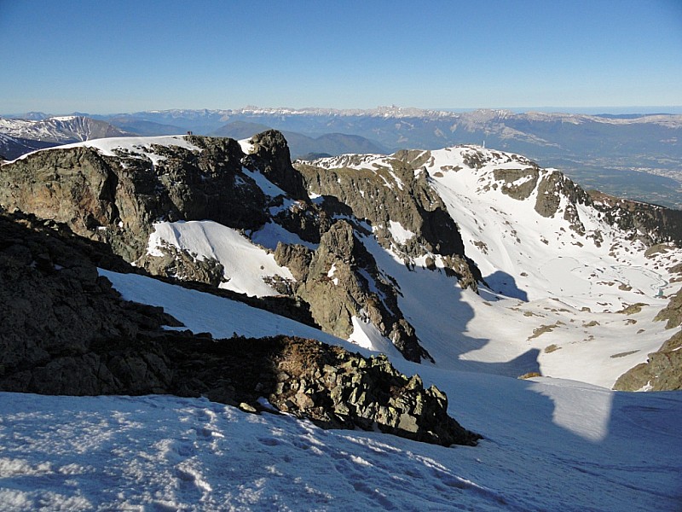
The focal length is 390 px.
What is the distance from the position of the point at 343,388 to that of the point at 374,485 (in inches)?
176

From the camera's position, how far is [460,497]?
30.5 ft

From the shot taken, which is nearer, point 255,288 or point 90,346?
point 90,346

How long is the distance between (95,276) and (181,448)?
404 inches

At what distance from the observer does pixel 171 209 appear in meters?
57.2

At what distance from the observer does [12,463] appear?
20.1 ft

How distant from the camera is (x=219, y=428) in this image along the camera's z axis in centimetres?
931

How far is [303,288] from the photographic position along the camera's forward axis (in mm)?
57875

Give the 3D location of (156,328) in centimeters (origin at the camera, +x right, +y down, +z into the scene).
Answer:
(-734, 286, 1552)

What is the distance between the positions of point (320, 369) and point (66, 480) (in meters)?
8.14

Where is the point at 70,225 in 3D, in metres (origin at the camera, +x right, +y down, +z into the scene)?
(-35.29, -3.95, 50.88)

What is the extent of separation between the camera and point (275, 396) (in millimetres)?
12000

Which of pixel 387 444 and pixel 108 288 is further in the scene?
pixel 108 288

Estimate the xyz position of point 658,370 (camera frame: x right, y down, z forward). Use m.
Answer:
(31.46, 11.36, 38.66)

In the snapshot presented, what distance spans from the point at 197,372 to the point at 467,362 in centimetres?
6170

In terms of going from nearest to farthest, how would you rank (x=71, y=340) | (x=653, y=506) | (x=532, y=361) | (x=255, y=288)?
(x=71, y=340) < (x=653, y=506) < (x=255, y=288) < (x=532, y=361)

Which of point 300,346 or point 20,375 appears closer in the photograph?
point 20,375

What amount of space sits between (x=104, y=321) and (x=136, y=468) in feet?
22.3

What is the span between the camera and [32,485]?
575cm

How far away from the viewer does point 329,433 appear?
35.7 ft

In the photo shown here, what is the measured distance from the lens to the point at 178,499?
639 cm

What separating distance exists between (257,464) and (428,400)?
891 cm

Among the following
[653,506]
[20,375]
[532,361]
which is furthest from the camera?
[532,361]
